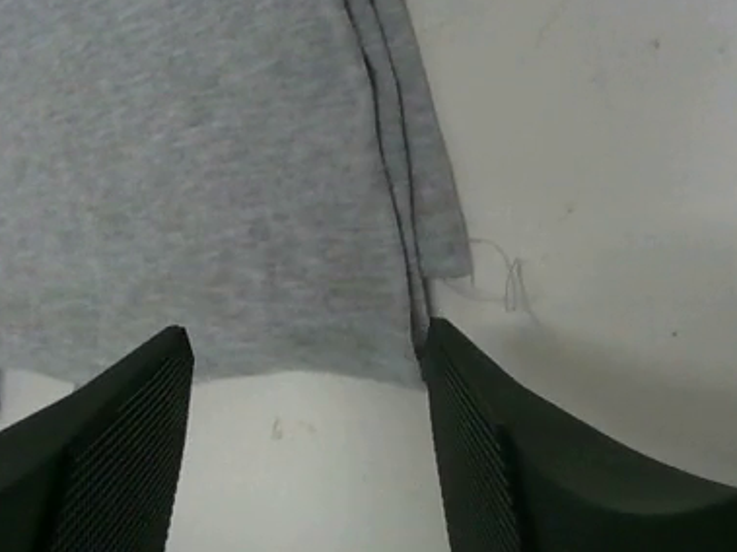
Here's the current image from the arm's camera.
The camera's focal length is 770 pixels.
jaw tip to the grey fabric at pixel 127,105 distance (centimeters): 13.5
